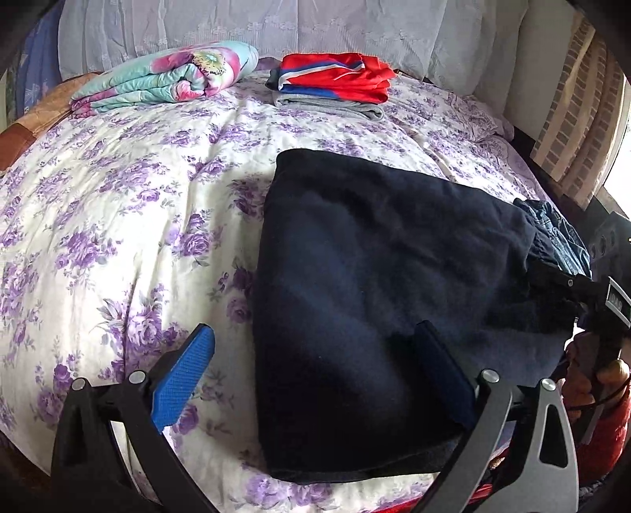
is point (282, 76) closer than 20 cm to the camera
a: Yes
b: No
-> b: No
Order point (412, 272) and point (350, 367) by distance to the camera: which is closest?
a: point (350, 367)
b: point (412, 272)
-> a: point (350, 367)
Tell me the depth offset from point (212, 313) to point (397, 231). In cm, please.
-> 2.2 cm
Okay, how far behind the dark navy pants at (375, 300) does point (208, 240) sit?
a: 7.9 cm
b: 3.4 cm
c: 5.2 cm
d: 12.2 cm
-> b: 3.4 cm
Please tell me the depth of point (356, 176) as seen from the camera.
a: 16.0 cm
b: 9.0 cm
-> a: 16.0 cm
